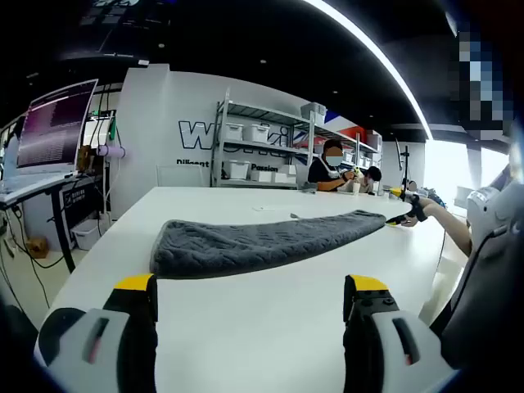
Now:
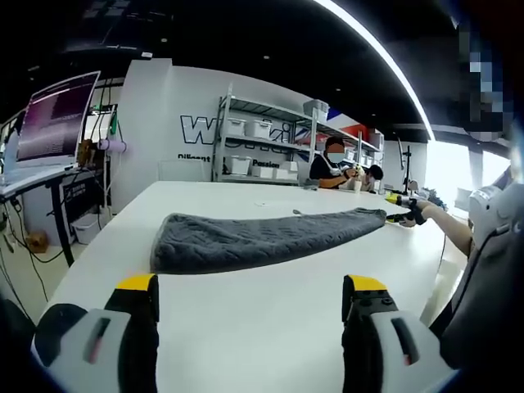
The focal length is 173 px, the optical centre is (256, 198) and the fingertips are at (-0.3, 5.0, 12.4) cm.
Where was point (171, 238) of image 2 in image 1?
[170, 244]
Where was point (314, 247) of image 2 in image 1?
[310, 251]
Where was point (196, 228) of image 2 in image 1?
[194, 234]
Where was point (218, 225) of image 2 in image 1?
[216, 231]
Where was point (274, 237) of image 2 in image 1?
[271, 242]
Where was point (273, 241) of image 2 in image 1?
[270, 246]
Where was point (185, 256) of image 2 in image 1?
[183, 262]
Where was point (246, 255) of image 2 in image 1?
[242, 260]
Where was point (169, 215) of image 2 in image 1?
[168, 221]
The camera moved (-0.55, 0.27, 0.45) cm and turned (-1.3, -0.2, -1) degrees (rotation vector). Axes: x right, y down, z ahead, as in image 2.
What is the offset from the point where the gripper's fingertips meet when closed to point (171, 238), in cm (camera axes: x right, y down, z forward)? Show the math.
Match in image 1: (170, 244)
Lens distortion: too large to triangulate
Depth ≈ 23.7 cm
Right of the camera ≈ -13.0 cm
Down from the camera ≈ 6.1 cm
From the fingertips = (right, down, depth) − fingertips = (-13.0, 6.1, 23.7) − (-0.3, 5.0, 12.4) = (-12.7, 1.1, 11.3) cm
Between the fingers? no
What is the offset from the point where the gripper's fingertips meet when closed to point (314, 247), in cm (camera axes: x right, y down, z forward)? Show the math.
Match in image 1: (310, 251)
Lens distortion: small
Without the rotation = (310, 251) rotated by (1.3, 0.2, 1) degrees = (309, 248)
Disparity in x = 309 − 314 = -5 px, too small to triangulate
Depth ≈ 29.4 cm
Right of the camera ≈ 10.6 cm
Down from the camera ≈ 9.0 cm
From the fingertips = (right, down, depth) − fingertips = (10.6, 9.0, 29.4) − (-0.3, 5.0, 12.4) = (10.9, 4.0, 17.0) cm
Between the fingers? no
